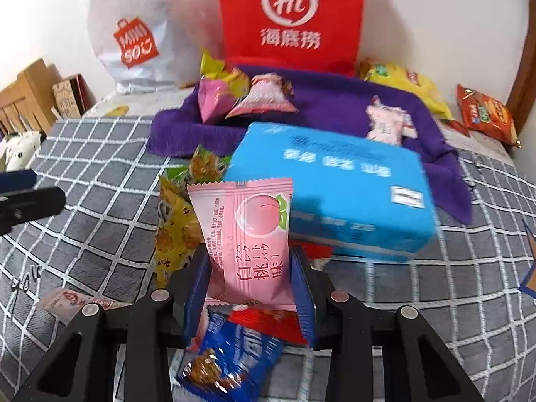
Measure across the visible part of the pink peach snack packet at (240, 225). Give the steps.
Real size: about 6.1 cm
Edges: (240, 182), (242, 303)
Apparent size = sqrt((242 - 240)^2 + (303 - 182)^2) = 121 px
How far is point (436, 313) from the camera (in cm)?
12.7
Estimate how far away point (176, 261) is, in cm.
14.7
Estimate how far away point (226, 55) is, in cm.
37.5
